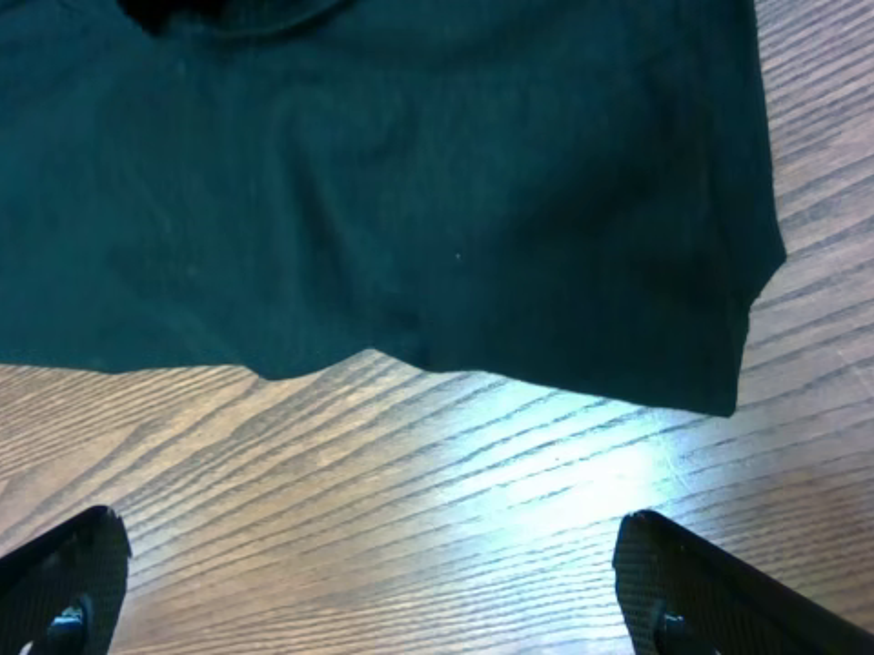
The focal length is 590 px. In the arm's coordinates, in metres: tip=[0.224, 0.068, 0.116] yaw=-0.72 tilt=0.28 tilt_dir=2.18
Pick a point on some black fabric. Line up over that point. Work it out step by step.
Black fabric: pixel (445, 182)
Where the gripper would land: (467, 304)
Error right in the image ≈ -0.010 m
Error up in the image ≈ 0.040 m
Image right, in the arm's axes = (cos(yaw), sin(yaw)) = (cos(-0.72), sin(-0.72)) = (0.752, -0.659)
Image up, in the arm's axes = (-sin(yaw), cos(yaw)) = (0.659, 0.752)
Move = error right · image right + error up · image up = -0.010 · (0.752, -0.659) + 0.040 · (0.659, 0.752) = (0.019, 0.037) m
Target = tip + move = (0.224, 0.068) + (0.019, 0.037) = (0.243, 0.105) m
Length of the move = √(0.019² + 0.037²) = 0.042 m
Lined up already (within 0.02 m)? 0.042 ≥ 0.02, so no
